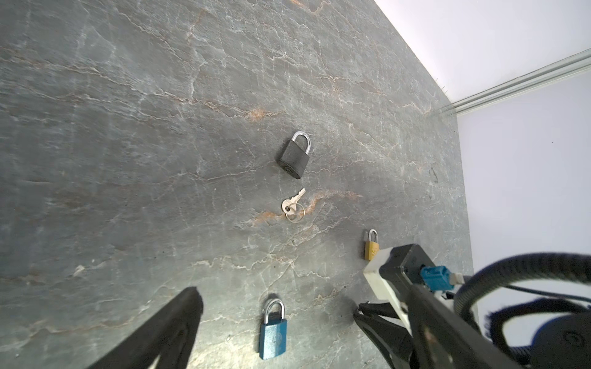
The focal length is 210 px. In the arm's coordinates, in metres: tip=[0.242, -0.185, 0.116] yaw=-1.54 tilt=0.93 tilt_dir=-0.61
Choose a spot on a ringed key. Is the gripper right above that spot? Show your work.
Ringed key: at (292, 206)
Spot straight below the gripper: (218, 271)
Gap right in the picture ≈ 0.074 m
Gap up in the picture ≈ 0.057 m
Picture right, in the arm's axes = (cos(yaw), sin(yaw)) = (cos(-1.54), sin(-1.54)) = (0.031, -1.000)
Picture up, in the arm's axes = (-sin(yaw), cos(yaw)) = (1.000, 0.031)
Move = gap right * picture right + gap up * picture up = 0.074 * (0.031, -1.000) + 0.057 * (1.000, 0.031) = (0.059, -0.072) m
Target = tip + move = (0.242, -0.185) + (0.059, -0.072) = (0.301, -0.257) m
Length of the move = sqrt(0.059^2 + (-0.072)^2) = 0.093 m
Lined up (within 0.02 m)? 0.093 >= 0.02, so no
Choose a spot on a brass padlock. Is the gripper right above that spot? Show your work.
Brass padlock: at (371, 245)
Spot straight below the gripper: (218, 271)
Gap right in the picture ≈ 0.203 m
Gap up in the picture ≈ 0.014 m
Picture right, in the arm's axes = (cos(yaw), sin(yaw)) = (cos(-1.54), sin(-1.54)) = (0.031, -1.000)
Picture up, in the arm's axes = (-sin(yaw), cos(yaw)) = (1.000, 0.031)
Move = gap right * picture right + gap up * picture up = 0.203 * (0.031, -1.000) + 0.014 * (1.000, 0.031) = (0.020, -0.203) m
Target = tip + move = (0.242, -0.185) + (0.020, -0.203) = (0.262, -0.388) m
Length of the move = sqrt(0.020^2 + (-0.203)^2) = 0.204 m
Lined up (within 0.02 m)? 0.204 >= 0.02, so no
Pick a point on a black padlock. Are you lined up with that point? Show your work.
Black padlock: at (293, 154)
Spot straight below the gripper: (218, 271)
Gap right in the picture ≈ 0.066 m
Gap up in the picture ≈ 0.108 m
Picture right, in the arm's axes = (cos(yaw), sin(yaw)) = (cos(-1.54), sin(-1.54)) = (0.031, -1.000)
Picture up, in the arm's axes = (-sin(yaw), cos(yaw)) = (1.000, 0.031)
Move = gap right * picture right + gap up * picture up = 0.066 * (0.031, -1.000) + 0.108 * (1.000, 0.031) = (0.110, -0.063) m
Target = tip + move = (0.242, -0.185) + (0.110, -0.063) = (0.352, -0.248) m
Length of the move = sqrt(0.110^2 + (-0.063)^2) = 0.127 m
Lined up (within 0.02 m)? 0.127 >= 0.02, so no
